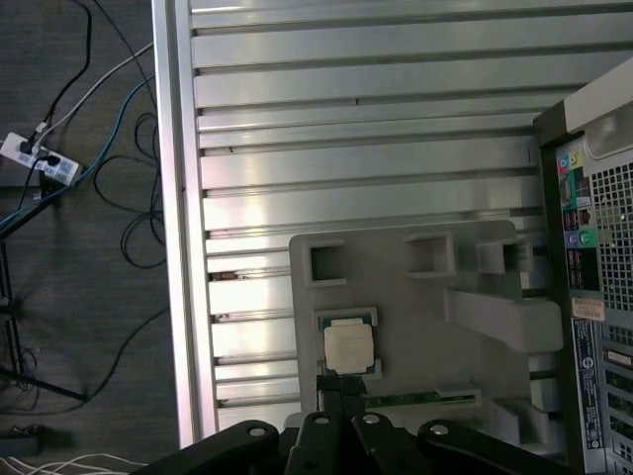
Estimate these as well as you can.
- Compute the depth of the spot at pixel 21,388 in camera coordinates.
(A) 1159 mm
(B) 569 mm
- (A) 1159 mm
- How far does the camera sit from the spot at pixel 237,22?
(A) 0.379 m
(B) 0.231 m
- (A) 0.379 m
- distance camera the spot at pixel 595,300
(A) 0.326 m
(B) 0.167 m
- (A) 0.326 m
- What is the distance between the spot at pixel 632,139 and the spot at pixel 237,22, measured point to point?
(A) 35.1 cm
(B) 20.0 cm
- (A) 35.1 cm
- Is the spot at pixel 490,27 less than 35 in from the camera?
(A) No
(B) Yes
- (B) Yes
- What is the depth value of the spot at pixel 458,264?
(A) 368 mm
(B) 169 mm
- (A) 368 mm
